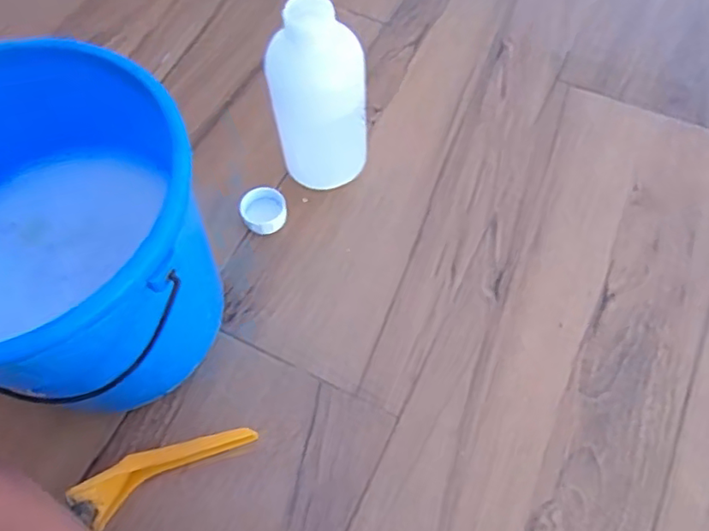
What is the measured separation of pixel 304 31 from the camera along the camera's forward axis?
530mm

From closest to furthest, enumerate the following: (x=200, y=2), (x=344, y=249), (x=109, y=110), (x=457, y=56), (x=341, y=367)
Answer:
1. (x=109, y=110)
2. (x=341, y=367)
3. (x=344, y=249)
4. (x=457, y=56)
5. (x=200, y=2)

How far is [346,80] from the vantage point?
1.834ft

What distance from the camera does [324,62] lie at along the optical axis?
54.4 centimetres

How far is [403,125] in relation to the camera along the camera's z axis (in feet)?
2.399

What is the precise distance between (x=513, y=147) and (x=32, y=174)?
520mm

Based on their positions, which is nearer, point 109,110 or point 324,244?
point 109,110

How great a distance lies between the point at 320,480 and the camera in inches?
21.61

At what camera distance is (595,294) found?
617 millimetres

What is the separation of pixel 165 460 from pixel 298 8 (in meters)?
0.427

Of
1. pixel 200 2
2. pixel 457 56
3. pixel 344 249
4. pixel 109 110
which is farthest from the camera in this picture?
pixel 200 2

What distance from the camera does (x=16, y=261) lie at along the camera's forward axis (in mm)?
539

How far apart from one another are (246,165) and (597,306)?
431 millimetres

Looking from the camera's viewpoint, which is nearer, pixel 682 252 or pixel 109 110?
pixel 109 110

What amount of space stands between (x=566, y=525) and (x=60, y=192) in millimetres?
559

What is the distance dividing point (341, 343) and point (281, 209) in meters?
0.170

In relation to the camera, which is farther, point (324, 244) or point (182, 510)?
point (324, 244)

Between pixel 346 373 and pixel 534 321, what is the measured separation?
20.1 cm

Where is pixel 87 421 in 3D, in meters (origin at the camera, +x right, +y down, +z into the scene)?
(-0.269, 0.157, 0.595)

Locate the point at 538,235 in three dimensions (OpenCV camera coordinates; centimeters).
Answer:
(20.2, -3.2, 64.9)

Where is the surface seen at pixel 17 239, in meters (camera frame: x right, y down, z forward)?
(-0.314, -0.024, 0.551)

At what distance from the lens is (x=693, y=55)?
0.746m

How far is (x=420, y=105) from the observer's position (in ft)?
2.436
